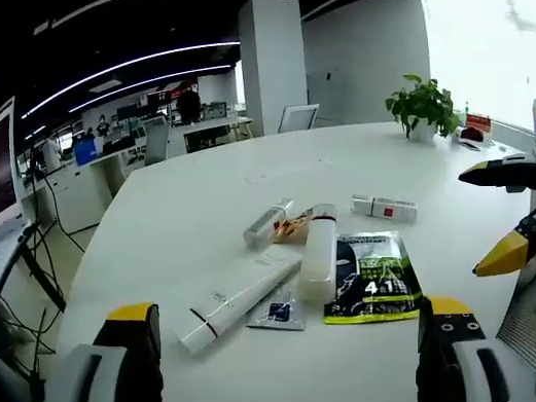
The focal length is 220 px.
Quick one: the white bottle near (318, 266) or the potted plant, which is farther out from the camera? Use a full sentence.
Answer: Depth comparison of the potted plant and the white bottle near (318, 266): the farther is the potted plant.
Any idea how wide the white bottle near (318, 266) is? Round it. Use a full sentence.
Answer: The width across the white bottle near (318, 266) works out to 3cm.
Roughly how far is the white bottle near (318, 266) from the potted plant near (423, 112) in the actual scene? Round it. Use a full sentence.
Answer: The segment joining the white bottle near (318, 266) and the potted plant near (423, 112) has a length of 94cm.
